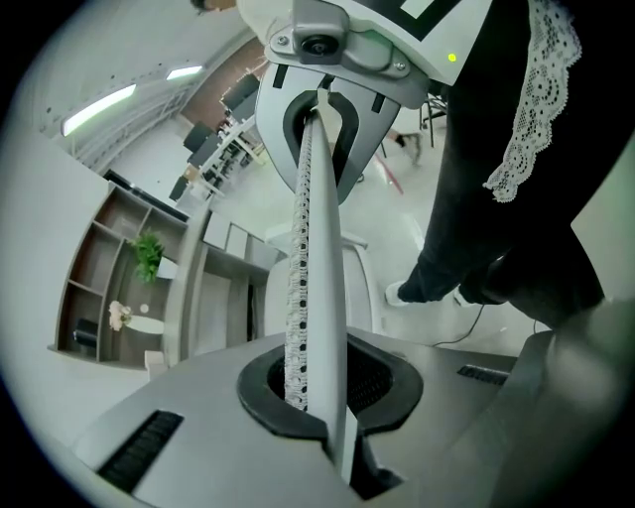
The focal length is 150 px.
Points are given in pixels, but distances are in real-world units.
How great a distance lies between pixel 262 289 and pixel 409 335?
1.086 m

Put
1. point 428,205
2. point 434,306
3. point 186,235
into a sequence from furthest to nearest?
1. point 428,205
2. point 186,235
3. point 434,306

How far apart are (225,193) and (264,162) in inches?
45.85

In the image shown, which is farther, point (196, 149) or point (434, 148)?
point (196, 149)

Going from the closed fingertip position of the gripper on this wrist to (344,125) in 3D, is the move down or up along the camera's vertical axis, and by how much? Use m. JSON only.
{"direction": "up", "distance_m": 0.149}

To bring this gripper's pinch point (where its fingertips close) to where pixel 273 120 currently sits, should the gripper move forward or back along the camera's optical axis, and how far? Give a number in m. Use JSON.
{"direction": "back", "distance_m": 0.031}

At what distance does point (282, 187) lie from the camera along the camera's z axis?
1.677m

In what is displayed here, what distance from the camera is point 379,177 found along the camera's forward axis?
1066 millimetres

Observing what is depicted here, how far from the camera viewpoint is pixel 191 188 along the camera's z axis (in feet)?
8.142

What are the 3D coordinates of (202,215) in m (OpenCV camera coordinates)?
(-0.614, -0.199, 0.653)

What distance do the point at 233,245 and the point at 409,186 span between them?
3.988 ft

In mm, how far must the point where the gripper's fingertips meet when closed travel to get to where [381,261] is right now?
820

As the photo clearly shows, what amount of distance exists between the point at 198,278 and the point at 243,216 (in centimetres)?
154.3

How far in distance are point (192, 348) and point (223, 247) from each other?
509 mm

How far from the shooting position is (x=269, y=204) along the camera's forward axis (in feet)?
5.451

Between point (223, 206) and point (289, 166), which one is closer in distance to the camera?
point (289, 166)

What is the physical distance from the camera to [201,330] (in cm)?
72.9

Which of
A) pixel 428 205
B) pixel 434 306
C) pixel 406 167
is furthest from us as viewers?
pixel 406 167

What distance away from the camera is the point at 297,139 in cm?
9.2

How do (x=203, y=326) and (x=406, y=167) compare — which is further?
(x=406, y=167)

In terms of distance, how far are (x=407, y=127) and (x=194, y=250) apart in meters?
1.940

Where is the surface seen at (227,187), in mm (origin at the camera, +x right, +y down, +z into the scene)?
(-2049, -1477, 2838)

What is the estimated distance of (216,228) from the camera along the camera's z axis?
71.2 cm

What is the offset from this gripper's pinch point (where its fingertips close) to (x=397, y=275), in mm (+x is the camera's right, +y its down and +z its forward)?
(419, 67, 671)

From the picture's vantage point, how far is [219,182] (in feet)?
10.624

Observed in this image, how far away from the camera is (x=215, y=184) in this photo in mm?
3154

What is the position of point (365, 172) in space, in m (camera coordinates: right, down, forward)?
(0.380, -0.694, 1.153)
